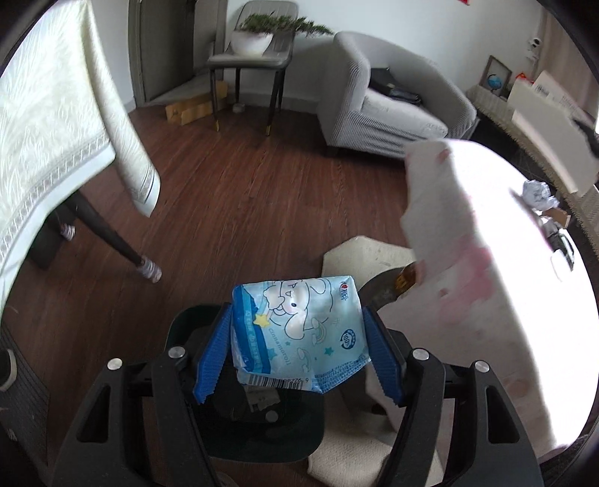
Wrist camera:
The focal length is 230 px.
1. distance camera the light blue snack bag @ (x=299, y=333)
Use m.
~0.112 m
2. distance camera the dark trash bin @ (x=254, y=430)
Use m.
~0.406 m
3. distance camera the spot at (x=192, y=175)
Use m.
~0.883 m
